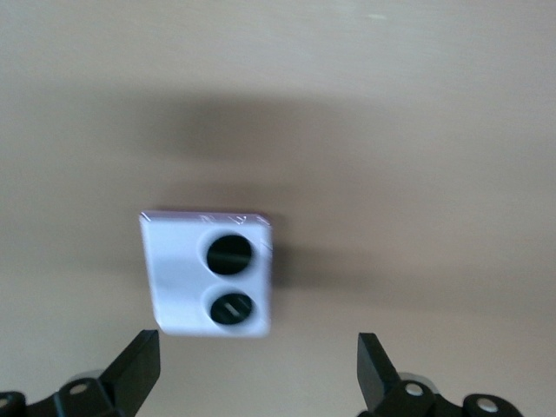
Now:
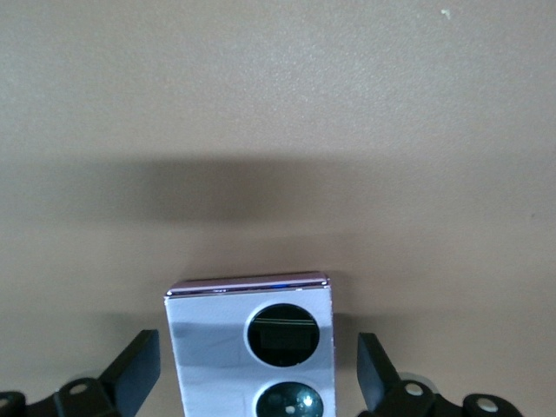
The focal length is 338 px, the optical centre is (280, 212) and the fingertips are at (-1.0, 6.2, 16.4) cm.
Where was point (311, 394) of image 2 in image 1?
[250, 301]
